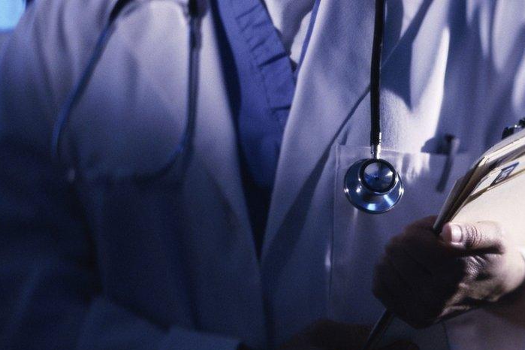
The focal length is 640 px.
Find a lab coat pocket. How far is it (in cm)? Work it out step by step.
Position in the image: (383, 227)
Opposite edges: (330, 312), (425, 153)
Span in the image = √((425 − 330)² + (312 − 153)²) = 185 px
Real span ≈ 16.1 cm
Distance = focal length × real span / span in the image = 640 × 16.1 / 185 = 55.7 cm
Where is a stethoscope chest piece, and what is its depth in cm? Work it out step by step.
Position in the image: (372, 185)
Opposite edges: (345, 176), (401, 197)
Span in the image = √((401 − 345)² + (197 − 176)²) = 60 px
Real span ≈ 4.6 cm
Distance = focal length × real span / span in the image = 640 × 4.6 / 60 = 49.1 cm
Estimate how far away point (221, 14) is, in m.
0.584
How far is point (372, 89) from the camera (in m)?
0.523
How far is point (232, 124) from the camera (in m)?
0.567
